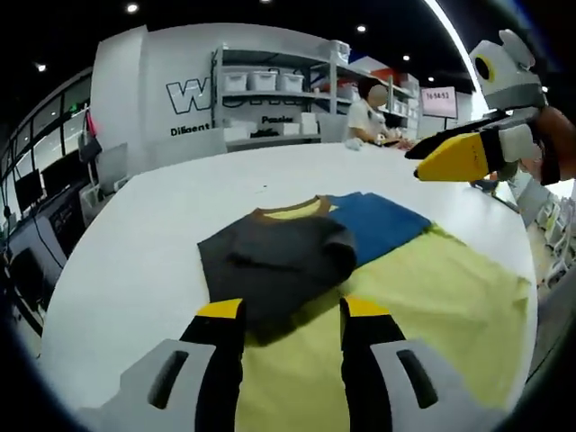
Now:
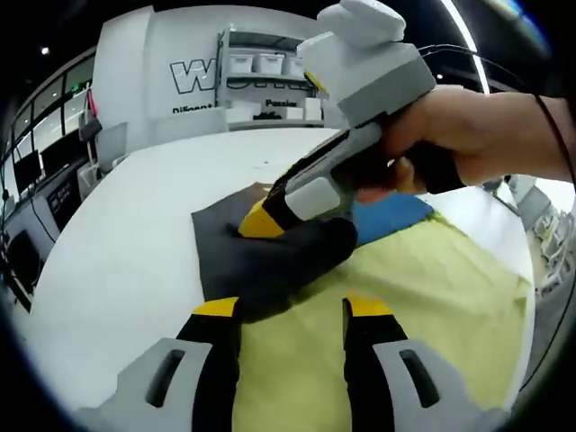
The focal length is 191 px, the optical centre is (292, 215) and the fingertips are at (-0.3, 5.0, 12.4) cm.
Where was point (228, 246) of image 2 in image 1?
[234, 269]
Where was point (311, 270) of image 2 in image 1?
[314, 287]
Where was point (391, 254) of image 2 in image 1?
[390, 271]
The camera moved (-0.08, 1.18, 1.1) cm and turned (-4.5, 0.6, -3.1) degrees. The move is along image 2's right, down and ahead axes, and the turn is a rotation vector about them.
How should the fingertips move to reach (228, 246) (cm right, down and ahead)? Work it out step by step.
In image 1: (234, 269)
Lens distortion: small
Without the rotation = (234, 269) rotated by (4.5, -0.6, 3.1) degrees = (230, 250)
Shift in y = 250 − 246 = 4 px, too small to triangulate
Depth ≈ 17.1 cm
Right of the camera ≈ -6.0 cm
Down from the camera ≈ 2.9 cm
From the fingertips = (right, down, depth) − fingertips = (-6.0, 2.9, 17.1) − (-0.3, 5.0, 12.4) = (-5.7, -2.1, 4.7) cm
Would closing now pinch that exact spot? no
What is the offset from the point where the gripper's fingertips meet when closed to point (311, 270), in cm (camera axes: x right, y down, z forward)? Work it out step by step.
In image 1: (314, 287)
Lens distortion: small
Without the rotation = (314, 287) rotated by (4.5, -0.6, 3.1) degrees = (308, 271)
Shift in x = 308 − 311 = -3 px, too small to triangulate
Depth ≈ 15.1 cm
Right of the camera ≈ 1.6 cm
Down from the camera ≈ 4.5 cm
From the fingertips = (right, down, depth) − fingertips = (1.6, 4.5, 15.1) − (-0.3, 5.0, 12.4) = (1.9, -0.5, 2.7) cm
Would closing now pinch that exact spot? no
